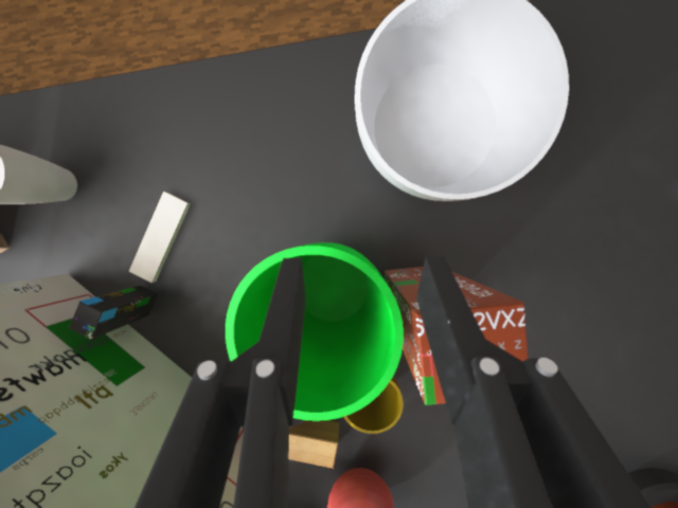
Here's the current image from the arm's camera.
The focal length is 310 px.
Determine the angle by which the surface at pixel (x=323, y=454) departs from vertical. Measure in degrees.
90

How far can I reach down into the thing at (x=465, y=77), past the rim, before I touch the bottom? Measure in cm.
6.5

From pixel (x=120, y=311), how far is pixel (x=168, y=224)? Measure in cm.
8.2

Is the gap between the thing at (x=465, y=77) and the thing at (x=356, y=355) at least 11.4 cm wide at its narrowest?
No.

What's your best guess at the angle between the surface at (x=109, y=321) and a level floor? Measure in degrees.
90

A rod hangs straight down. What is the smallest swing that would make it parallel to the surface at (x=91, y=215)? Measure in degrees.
90

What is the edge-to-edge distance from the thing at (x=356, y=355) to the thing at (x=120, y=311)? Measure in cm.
12.2

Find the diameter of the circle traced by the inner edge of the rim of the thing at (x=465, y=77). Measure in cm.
12.9

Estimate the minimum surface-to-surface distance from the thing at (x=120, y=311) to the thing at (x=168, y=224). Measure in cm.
1.0

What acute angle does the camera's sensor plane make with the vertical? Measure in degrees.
85

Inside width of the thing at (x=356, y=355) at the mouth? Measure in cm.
7.8

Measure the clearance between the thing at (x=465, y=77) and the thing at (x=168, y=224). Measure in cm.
16.3

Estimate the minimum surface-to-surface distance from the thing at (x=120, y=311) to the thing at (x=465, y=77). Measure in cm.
22.3

